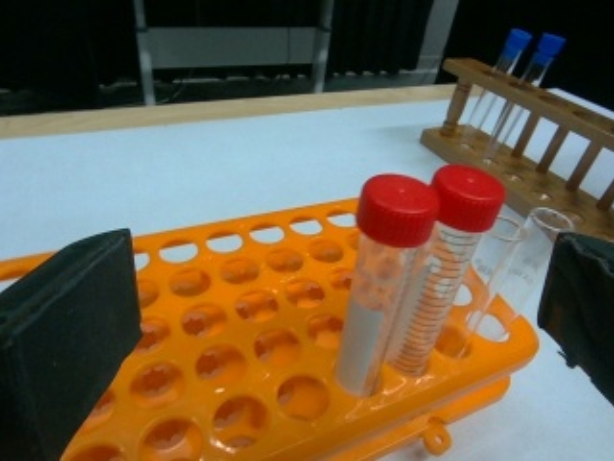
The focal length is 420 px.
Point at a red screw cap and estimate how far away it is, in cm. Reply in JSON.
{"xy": [396, 214], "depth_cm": 10.2}
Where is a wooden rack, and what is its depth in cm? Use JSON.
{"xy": [538, 187], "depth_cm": 35.6}
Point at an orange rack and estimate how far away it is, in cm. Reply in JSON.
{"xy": [223, 392], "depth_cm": 14.2}
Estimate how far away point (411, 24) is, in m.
2.521
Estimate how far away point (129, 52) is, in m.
1.967
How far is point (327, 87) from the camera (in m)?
2.317
